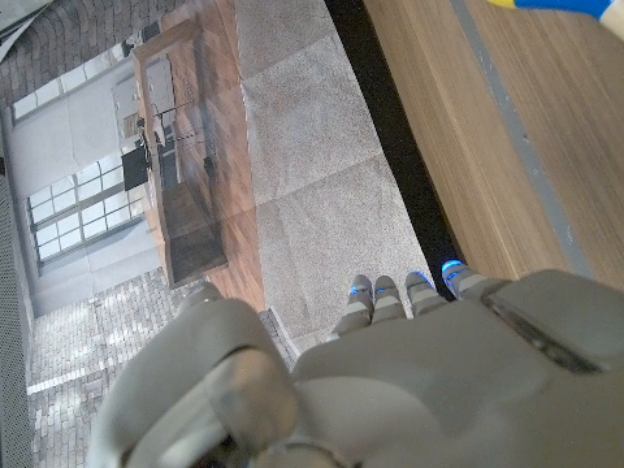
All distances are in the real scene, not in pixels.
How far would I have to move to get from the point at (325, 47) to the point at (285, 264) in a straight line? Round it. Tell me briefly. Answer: About 14 inches apart.
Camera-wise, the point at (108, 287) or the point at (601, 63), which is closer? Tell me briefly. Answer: the point at (601, 63)
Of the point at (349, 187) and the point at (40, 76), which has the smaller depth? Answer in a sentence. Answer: I'd say the point at (349, 187).
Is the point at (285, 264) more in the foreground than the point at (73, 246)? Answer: Yes
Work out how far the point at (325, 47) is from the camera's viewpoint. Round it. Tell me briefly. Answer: Looks like 21 inches.
